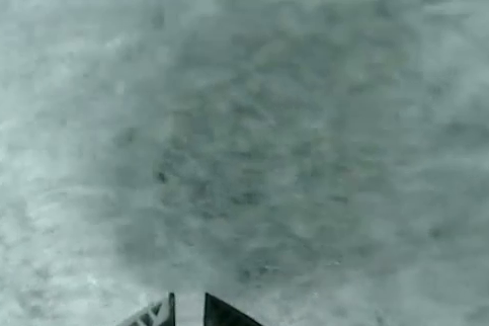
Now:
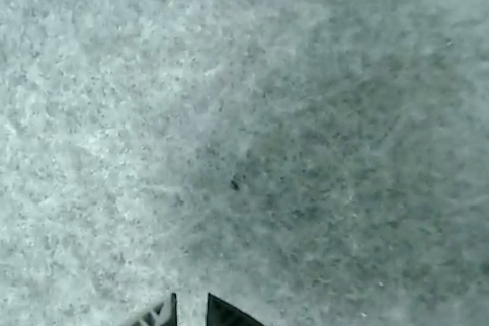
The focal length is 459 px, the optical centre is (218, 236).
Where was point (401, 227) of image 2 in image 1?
[348, 202]
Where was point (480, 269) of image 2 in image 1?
[430, 236]
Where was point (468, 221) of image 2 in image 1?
[416, 187]
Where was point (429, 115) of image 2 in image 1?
[374, 75]
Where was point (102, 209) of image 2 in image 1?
[10, 220]
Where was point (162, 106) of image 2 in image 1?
[59, 93]
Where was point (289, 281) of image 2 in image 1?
[233, 272]
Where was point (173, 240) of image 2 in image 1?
[100, 244]
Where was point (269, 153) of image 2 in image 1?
[194, 135]
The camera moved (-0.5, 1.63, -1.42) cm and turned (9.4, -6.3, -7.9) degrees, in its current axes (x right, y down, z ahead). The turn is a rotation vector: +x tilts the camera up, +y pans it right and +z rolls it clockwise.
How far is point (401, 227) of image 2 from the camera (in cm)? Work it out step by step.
In image 1: (348, 202)
Lens distortion: small
Corrected for the turn = (348, 202) rotated by (-9.4, 6.3, 7.9) degrees = (404, 300)
Shift in y = 300 - 227 = 73 px
Pixels from centre = 300 - 236 = 64 px
Depth = (focal length * move down - pixels from centre * move ahead) / shift = (459 * 1.63 - 64 * (-1.42)) / 73 = (748.17 - (-90.88)) / 73 = 839.05 / 73 = 11.5 cm
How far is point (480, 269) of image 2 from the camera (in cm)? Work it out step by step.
In image 1: (430, 236)
Lens distortion: small
Corrected for the turn = (430, 236) rotated by (-9.4, 6.3, 7.9) degrees = (492, 350)
Shift in y = 350 - 269 = 81 px
Pixels from centre = 350 - 236 = 114 px
Depth = (focal length * move down - pixels from centre * move ahead) / shift = (459 * 1.63 - 114 * (-1.42)) / 81 = (748.17 - (-161.88)) / 81 = 910.05 / 81 = 11.2 cm
